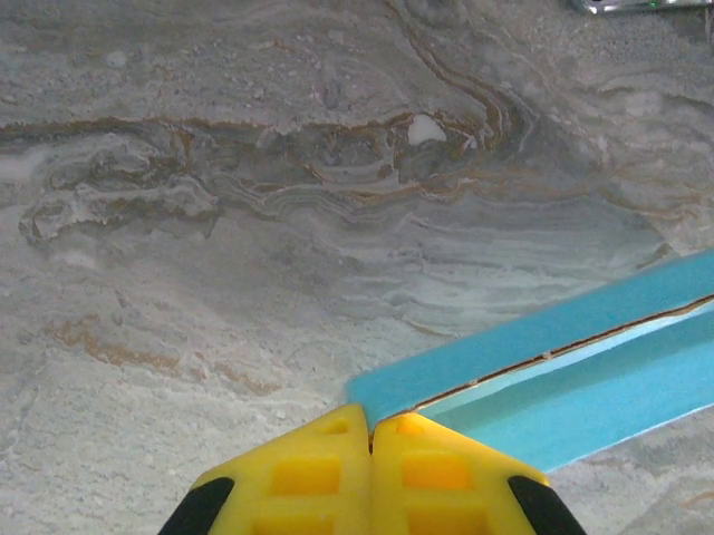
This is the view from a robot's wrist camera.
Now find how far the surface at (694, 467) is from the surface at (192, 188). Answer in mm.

312 mm

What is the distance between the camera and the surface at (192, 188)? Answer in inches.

9.4 in

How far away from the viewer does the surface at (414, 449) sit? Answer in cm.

7.1 cm

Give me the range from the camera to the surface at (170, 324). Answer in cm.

23.0 cm

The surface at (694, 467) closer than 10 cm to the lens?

No

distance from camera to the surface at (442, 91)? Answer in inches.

10.0 in

